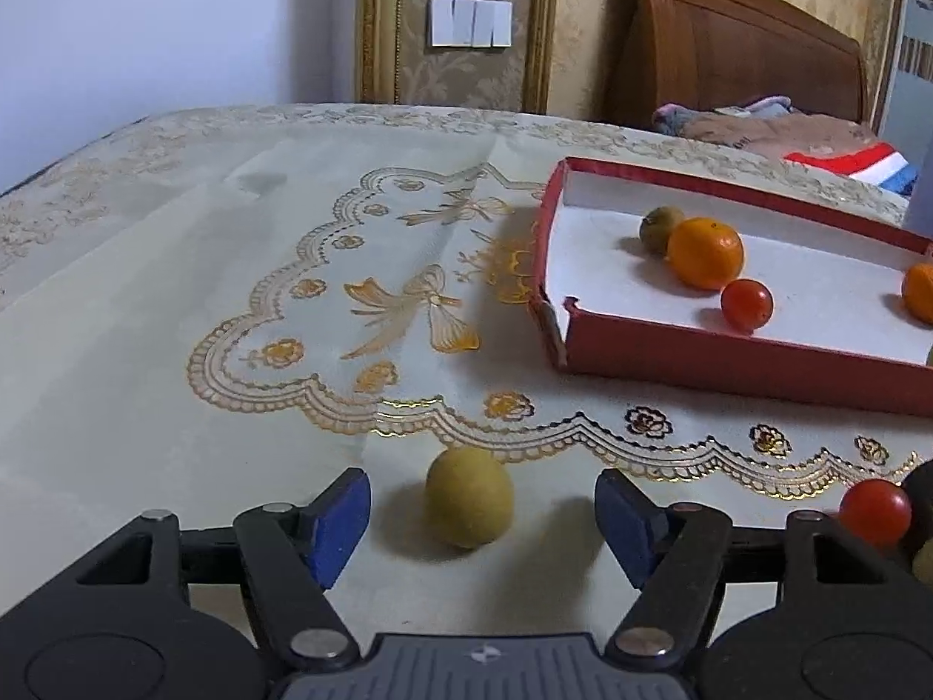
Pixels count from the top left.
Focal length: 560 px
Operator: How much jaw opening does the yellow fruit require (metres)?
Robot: 0.026 meters
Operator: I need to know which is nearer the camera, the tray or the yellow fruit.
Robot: the yellow fruit
